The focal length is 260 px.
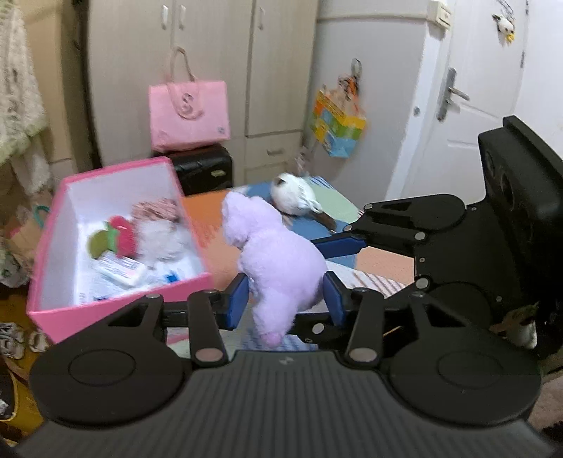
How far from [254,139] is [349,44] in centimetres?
65.8

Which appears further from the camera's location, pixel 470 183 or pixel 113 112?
pixel 470 183

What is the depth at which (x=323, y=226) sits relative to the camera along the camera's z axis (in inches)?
19.20

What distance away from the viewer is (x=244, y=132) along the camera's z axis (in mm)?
1225

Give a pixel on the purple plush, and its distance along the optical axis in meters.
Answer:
[278, 261], 0.144 meters

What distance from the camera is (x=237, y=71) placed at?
102.2 cm

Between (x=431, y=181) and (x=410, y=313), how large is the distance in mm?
1163

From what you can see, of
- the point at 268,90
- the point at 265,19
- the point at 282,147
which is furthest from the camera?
the point at 282,147

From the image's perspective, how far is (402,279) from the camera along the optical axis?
15.49 inches

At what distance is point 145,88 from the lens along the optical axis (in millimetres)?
851

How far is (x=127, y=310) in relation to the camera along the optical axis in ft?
0.253

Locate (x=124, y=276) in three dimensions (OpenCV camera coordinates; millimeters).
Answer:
(-219, 81, 305)

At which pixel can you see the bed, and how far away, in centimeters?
(380, 262), 42.3 centimeters

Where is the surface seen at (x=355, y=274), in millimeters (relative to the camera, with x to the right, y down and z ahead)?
(112, 89, 397)

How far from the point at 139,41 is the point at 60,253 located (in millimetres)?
891

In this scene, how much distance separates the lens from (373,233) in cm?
19.2

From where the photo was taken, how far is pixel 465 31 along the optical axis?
0.623 meters

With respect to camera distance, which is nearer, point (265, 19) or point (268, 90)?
point (265, 19)

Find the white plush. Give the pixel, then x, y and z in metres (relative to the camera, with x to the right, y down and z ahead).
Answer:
[296, 199], at (0.020, -0.032, 0.460)

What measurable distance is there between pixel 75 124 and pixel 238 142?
32.83 inches
